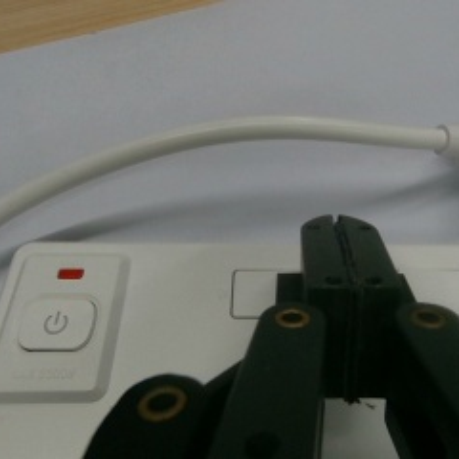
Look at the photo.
> Pushed sideways the short way to the frame's border, which border does the power button at column 58, row 326 hit, left or right?
left
> If a hook dragged the power strip horizontally until it lined up with the picture's centre, would it move right or left?
right
